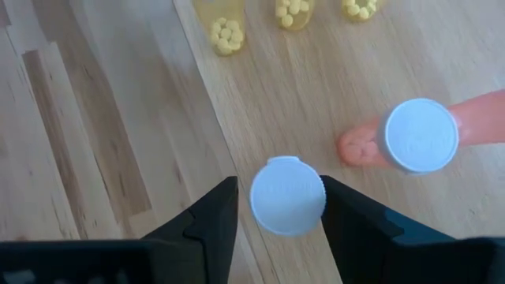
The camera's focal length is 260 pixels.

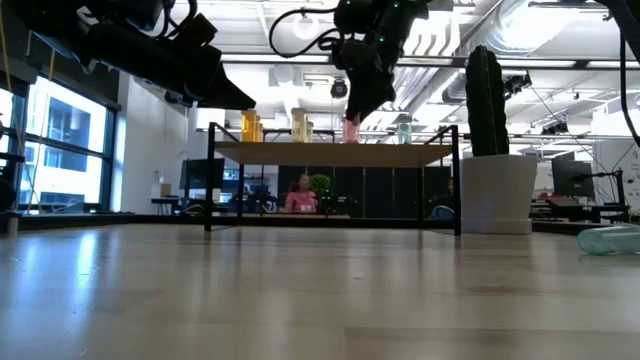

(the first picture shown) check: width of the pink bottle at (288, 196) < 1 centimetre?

No

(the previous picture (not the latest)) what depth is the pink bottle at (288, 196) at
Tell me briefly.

Depth: 8.7 centimetres.

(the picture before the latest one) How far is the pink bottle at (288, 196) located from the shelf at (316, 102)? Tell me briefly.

Best guess: 8.4 centimetres.

